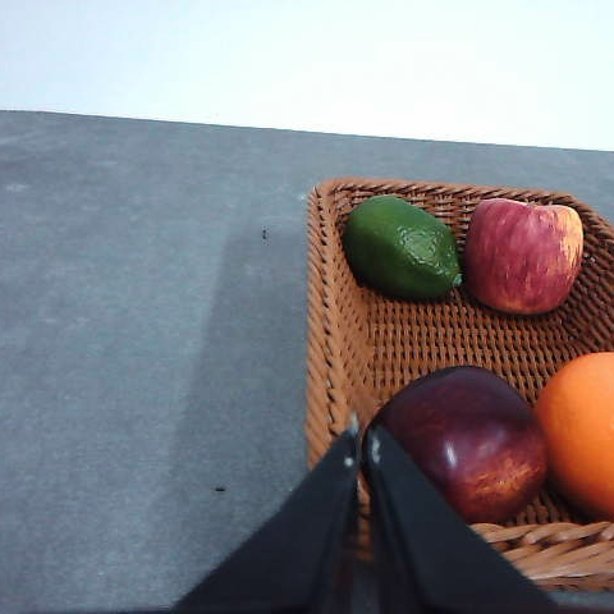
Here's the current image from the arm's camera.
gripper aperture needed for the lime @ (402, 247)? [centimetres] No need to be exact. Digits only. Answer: 6
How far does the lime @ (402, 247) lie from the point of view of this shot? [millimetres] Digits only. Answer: 350
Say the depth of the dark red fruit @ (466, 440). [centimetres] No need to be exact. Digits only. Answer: 20
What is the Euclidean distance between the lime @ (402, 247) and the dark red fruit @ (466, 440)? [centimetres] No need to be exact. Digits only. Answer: 17
